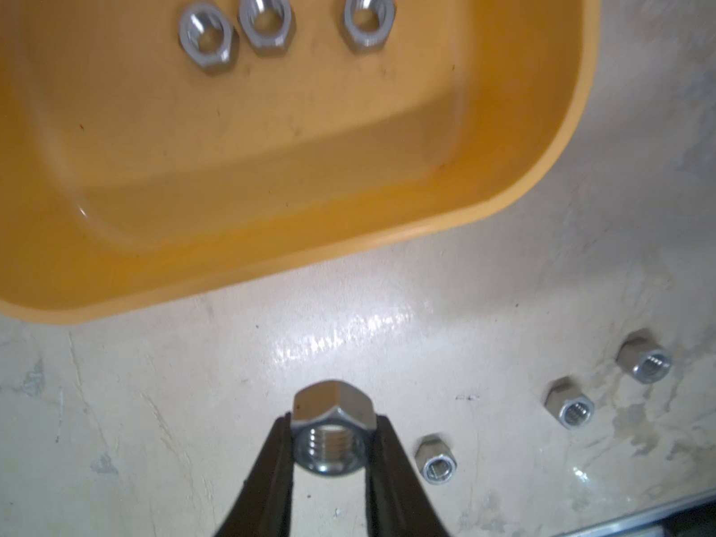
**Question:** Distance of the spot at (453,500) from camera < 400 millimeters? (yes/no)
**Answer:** Yes.

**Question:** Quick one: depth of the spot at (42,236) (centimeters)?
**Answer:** 12.9 centimeters.

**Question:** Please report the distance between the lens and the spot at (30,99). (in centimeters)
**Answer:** 12.7 centimeters.

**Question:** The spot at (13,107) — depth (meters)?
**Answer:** 0.125 meters.

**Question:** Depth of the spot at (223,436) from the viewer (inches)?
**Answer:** 7.6 inches.

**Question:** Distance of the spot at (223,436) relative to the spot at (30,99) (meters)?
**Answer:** 0.200 meters.

